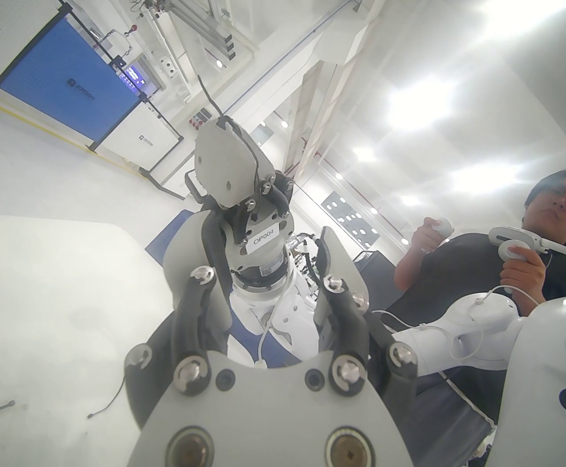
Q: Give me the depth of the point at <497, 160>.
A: ~4203 mm
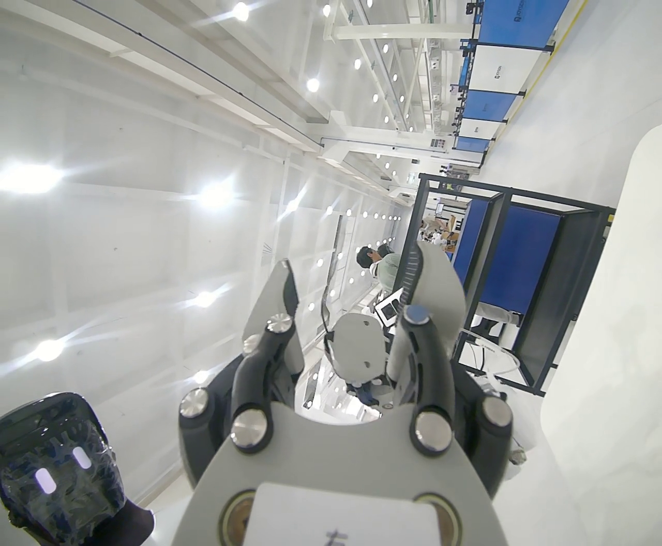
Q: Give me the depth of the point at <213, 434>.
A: ~65 mm
